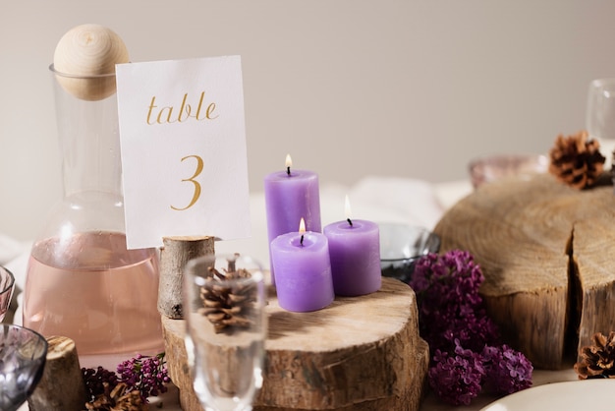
(1) Is it the white table number card at (x=183, y=148) or the glass carafe at (x=91, y=245) that's larger?
Solution: The glass carafe, at its longest.
(2) how wide the pine cone at (x=227, y=299) is?
Solution: Approximately 0.050 m.
(3) closer to camera: the glass bowl at (x=506, y=167) or the white table number card at (x=183, y=148)?
Solution: The white table number card is closest.
(4) How wide is the white table number card at (x=183, y=148), for grasping purposes?
Solution: Just about 0.102 m.
